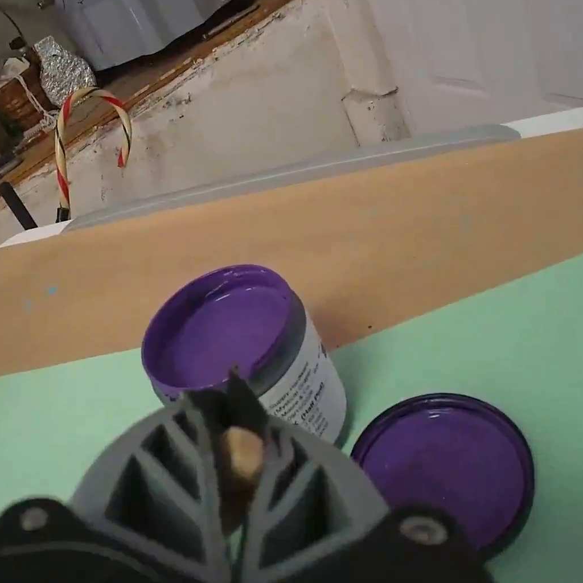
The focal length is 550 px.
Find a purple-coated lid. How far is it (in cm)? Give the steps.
Location: (446, 451)
Edges: (371, 422), (531, 500)
Size in pixels = sqrt((531 - 371)**2 + (500 - 422)**2) = 178 px
Actual size ~ 6.9 cm
Depth = focal length * actual size / size in pixels = 550 * 6.9 / 178 = 21.3 cm
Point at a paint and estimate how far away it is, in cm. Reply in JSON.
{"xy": [238, 318], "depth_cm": 24.2}
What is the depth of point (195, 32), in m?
1.666
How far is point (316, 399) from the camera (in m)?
0.224
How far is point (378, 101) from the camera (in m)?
1.671
